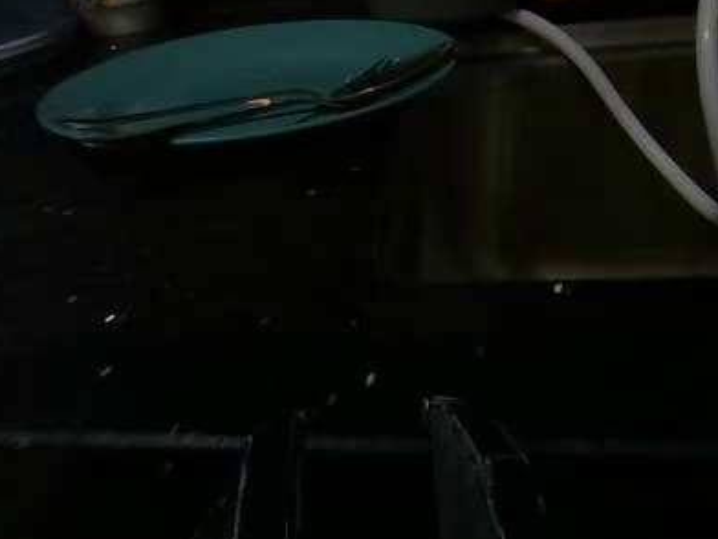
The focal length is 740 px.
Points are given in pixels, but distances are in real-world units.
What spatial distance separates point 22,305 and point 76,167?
0.14 meters

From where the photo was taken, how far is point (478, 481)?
0.272ft

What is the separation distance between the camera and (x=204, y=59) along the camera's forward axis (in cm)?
46.7

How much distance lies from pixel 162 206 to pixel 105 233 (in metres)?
0.04

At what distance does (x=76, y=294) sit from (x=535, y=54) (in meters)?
0.43

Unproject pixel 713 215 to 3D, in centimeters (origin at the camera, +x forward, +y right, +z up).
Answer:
(47.7, 22.0, 3.3)

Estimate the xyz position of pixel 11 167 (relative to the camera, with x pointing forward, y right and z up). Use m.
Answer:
(0.340, -0.163, 0.048)

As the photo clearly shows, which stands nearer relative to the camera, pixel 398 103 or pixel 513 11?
pixel 398 103

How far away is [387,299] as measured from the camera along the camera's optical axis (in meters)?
0.20

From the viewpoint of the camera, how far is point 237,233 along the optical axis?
259mm

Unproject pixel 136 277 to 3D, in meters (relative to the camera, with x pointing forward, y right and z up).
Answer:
(0.224, -0.069, -0.002)

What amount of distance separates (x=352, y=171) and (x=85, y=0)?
41.5cm

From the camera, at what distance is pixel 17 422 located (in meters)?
0.16

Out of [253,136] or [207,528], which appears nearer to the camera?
[207,528]

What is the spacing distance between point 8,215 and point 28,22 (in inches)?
13.72

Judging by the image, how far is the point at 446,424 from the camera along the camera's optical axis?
0.344ft

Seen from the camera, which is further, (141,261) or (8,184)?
(8,184)

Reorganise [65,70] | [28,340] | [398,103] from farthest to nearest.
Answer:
[65,70], [398,103], [28,340]

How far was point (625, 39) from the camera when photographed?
1.811 ft

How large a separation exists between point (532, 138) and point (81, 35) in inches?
14.86

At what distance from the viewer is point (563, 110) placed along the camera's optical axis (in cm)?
55.2

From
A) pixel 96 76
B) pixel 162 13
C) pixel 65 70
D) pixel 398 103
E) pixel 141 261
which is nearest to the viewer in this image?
pixel 141 261

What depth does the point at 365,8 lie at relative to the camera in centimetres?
60.4
